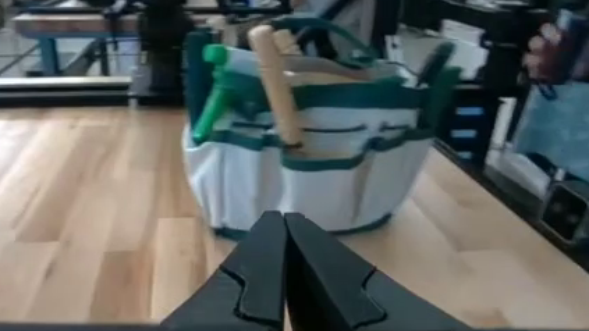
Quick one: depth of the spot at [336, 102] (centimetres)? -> 37.5 cm
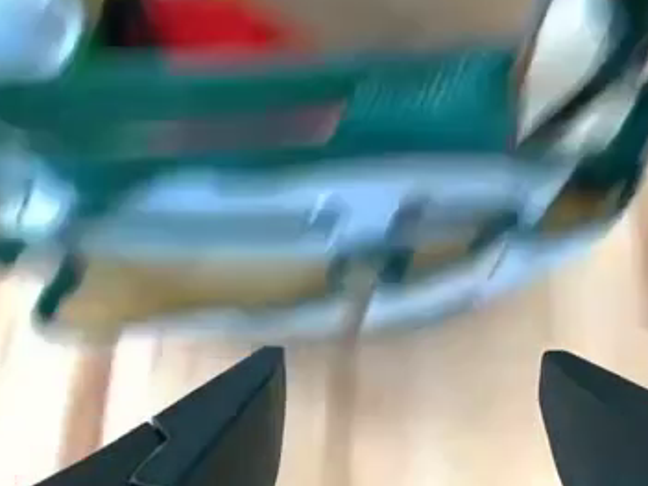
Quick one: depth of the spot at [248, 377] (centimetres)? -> 9.2 cm
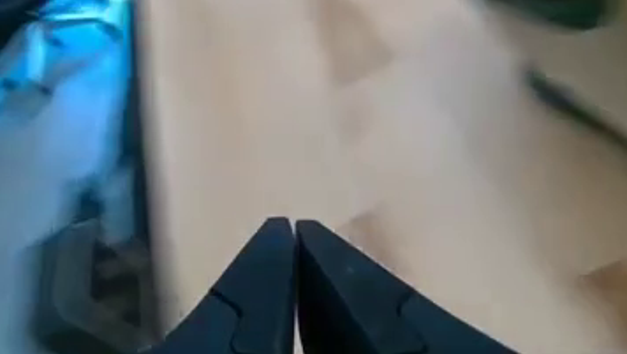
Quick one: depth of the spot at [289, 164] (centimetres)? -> 25.6 cm
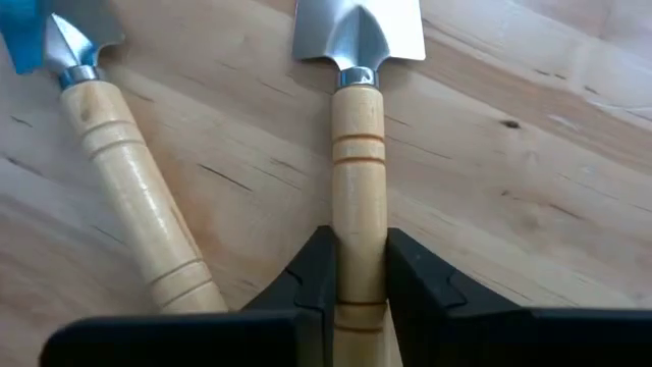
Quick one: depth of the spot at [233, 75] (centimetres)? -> 11.2 cm
